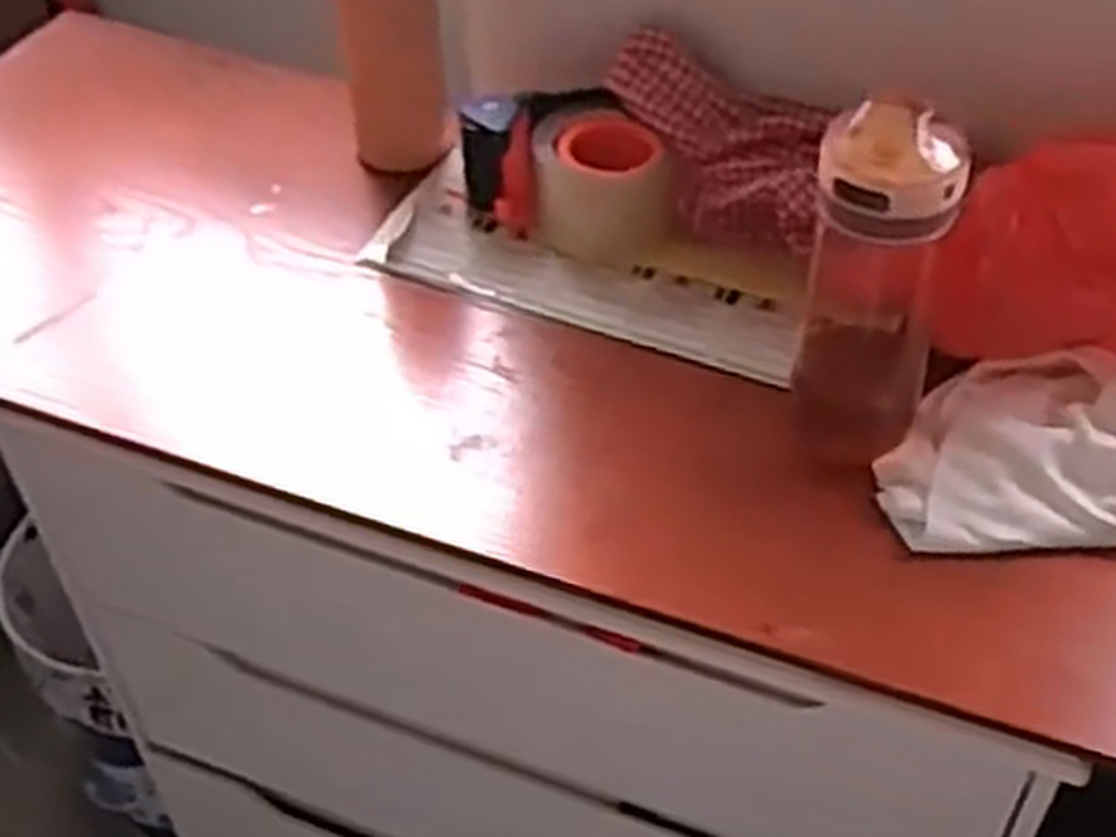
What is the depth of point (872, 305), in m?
0.701
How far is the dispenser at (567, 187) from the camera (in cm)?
91.9
